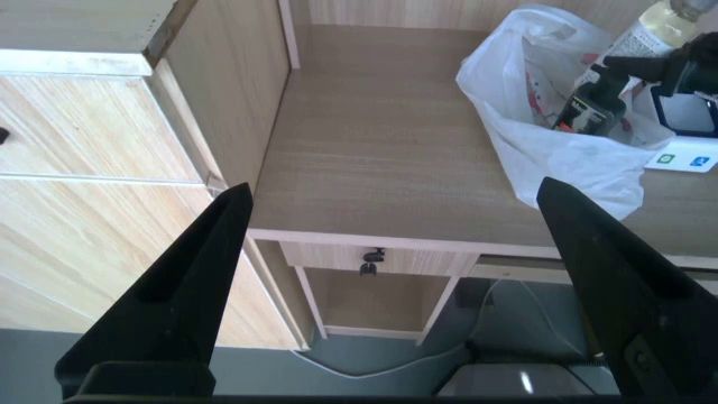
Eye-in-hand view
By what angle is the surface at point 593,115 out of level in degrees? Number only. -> 83
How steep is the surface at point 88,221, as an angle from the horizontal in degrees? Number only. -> 90
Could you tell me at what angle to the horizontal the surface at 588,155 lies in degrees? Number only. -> 65
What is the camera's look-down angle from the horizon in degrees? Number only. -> 55
